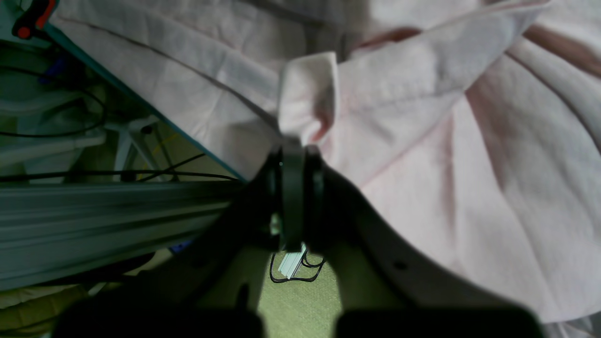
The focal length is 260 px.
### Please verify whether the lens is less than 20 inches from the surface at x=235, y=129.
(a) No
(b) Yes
(b) Yes

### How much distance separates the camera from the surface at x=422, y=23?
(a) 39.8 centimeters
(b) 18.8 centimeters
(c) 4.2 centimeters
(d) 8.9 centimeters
(b) 18.8 centimeters

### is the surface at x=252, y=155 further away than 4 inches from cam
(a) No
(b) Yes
(b) Yes

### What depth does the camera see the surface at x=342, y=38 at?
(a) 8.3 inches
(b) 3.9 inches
(a) 8.3 inches

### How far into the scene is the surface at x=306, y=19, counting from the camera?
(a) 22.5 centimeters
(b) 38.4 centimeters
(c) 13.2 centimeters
(a) 22.5 centimeters

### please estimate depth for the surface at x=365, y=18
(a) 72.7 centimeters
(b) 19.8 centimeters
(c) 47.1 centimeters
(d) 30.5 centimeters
(b) 19.8 centimeters

